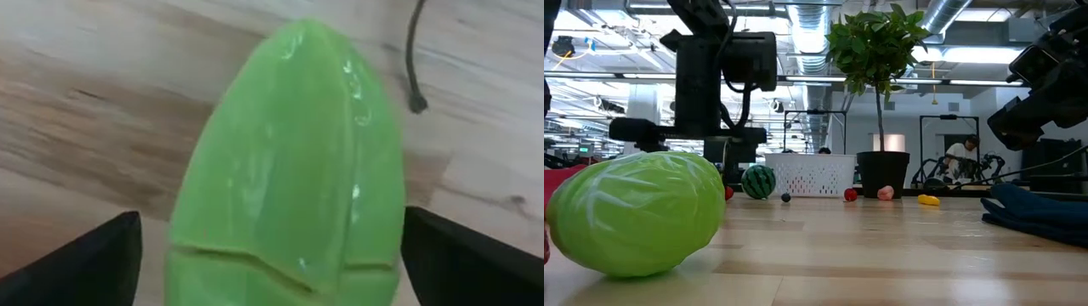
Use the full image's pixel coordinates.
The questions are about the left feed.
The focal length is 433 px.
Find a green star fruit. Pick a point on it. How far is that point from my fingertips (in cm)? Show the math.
Where the fingertips would meet: pixel (269, 228), depth ≈ 11.0 cm
Green star fruit: pixel (285, 202), depth ≈ 8.2 cm
Forward = object depth − fingertip depth = 8.2 − 11.0 = -2.8 cm
Right of the fingertips ≈ 0.1 cm
Down from the fingertips ≈ -1.0 cm
Straight-line distance = √(forward² + right² + down²) = √((-2.8)² + 0.1² + (-1.0)²) = 3.0 cm
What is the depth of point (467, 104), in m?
0.112
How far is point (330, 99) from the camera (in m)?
0.083
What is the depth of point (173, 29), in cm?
10.5
